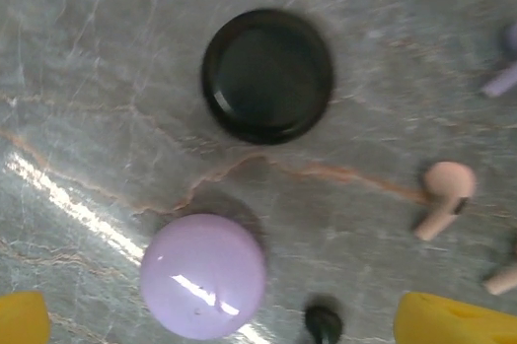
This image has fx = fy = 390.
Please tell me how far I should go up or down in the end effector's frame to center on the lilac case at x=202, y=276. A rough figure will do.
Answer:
Down by 3 centimeters.
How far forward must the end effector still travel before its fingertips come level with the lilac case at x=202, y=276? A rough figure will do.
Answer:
4 centimeters.
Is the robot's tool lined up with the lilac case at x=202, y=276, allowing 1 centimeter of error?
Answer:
No.
